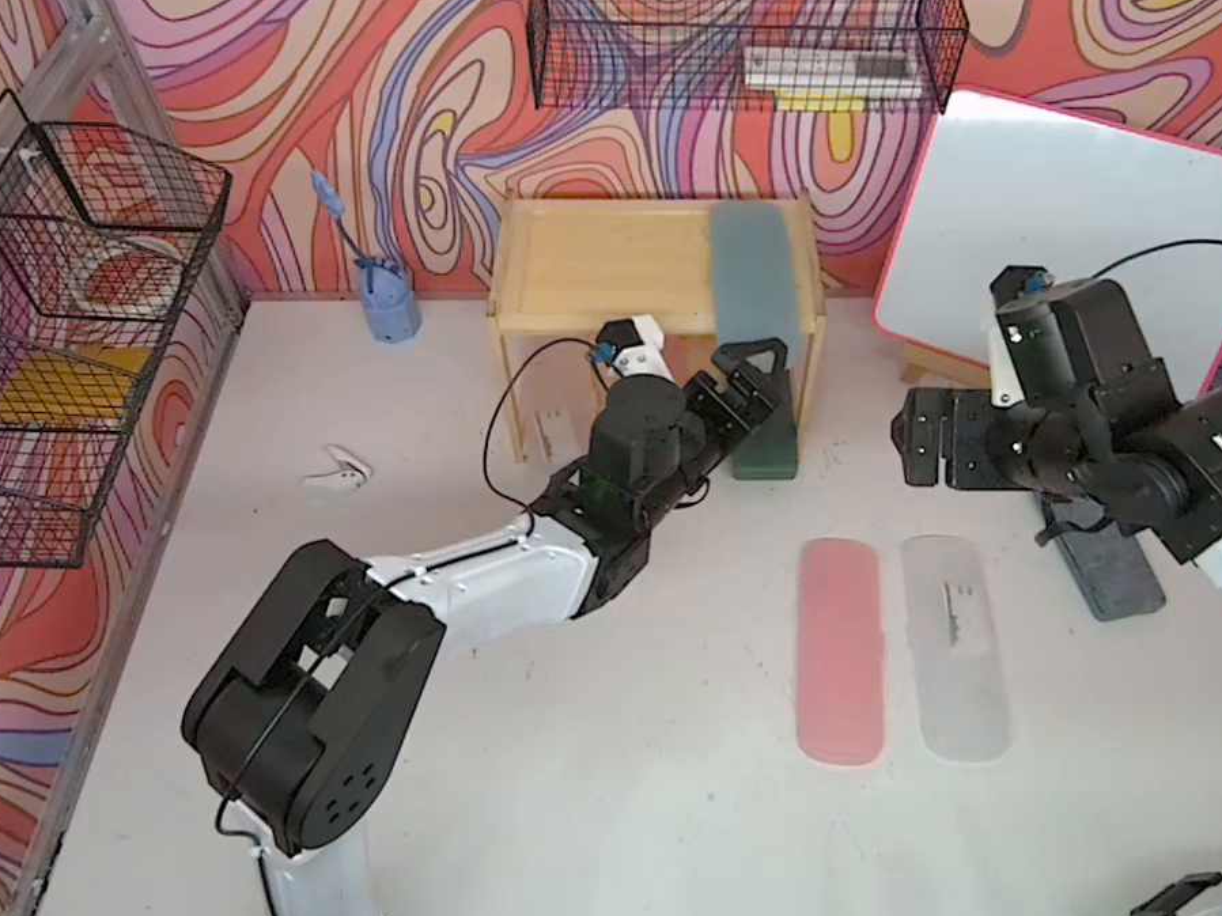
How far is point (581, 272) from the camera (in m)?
0.957
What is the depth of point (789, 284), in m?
0.941
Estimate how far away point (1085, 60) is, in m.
1.043
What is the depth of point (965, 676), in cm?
92.4
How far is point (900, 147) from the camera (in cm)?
111.9
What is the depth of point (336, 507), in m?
1.049
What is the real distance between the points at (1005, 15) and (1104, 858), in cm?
78.3
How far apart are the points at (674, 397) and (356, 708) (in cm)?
31.1
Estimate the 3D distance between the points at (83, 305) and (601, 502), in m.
0.480
